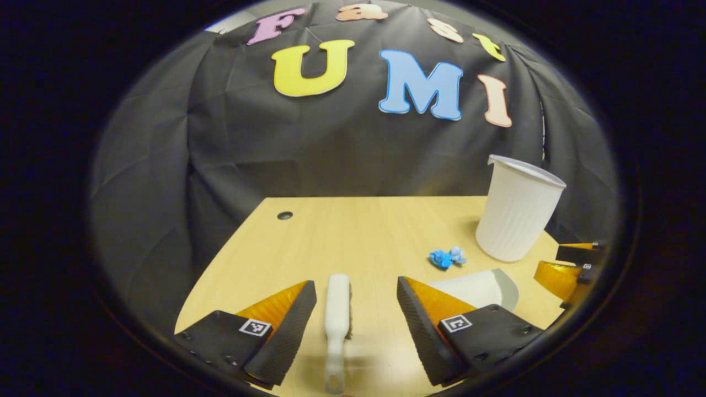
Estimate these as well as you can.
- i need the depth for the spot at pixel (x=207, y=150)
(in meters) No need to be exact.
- 0.56 m.
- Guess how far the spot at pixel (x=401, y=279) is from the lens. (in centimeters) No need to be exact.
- 13 cm.
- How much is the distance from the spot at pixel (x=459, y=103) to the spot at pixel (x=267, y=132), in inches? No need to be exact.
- 30 in.
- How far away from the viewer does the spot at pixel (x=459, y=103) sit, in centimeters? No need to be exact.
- 50 cm.
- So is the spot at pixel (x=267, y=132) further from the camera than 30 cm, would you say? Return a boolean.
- True
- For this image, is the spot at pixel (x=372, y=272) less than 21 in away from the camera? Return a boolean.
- True
